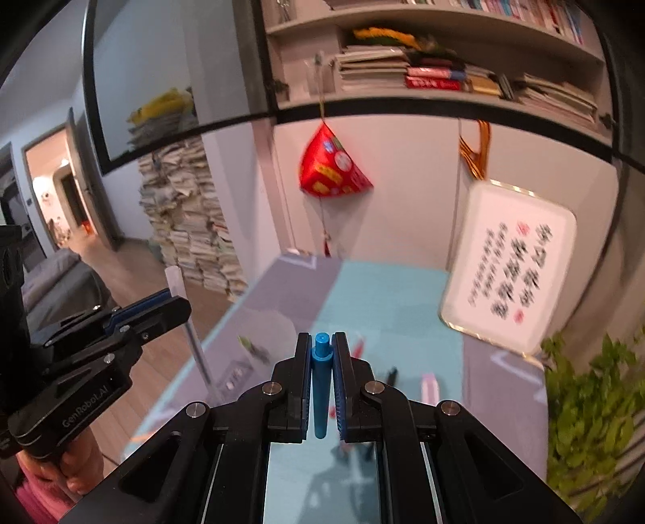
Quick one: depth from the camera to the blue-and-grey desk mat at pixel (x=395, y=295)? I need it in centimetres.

45.0

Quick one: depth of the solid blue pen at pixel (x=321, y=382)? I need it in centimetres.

11.5

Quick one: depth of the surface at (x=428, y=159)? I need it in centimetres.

52.4

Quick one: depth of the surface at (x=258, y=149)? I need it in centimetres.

63.7

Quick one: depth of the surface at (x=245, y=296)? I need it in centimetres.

50.4

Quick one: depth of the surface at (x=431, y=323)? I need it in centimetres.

38.3

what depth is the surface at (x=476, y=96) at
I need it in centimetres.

38.1

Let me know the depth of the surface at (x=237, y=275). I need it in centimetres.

118.5

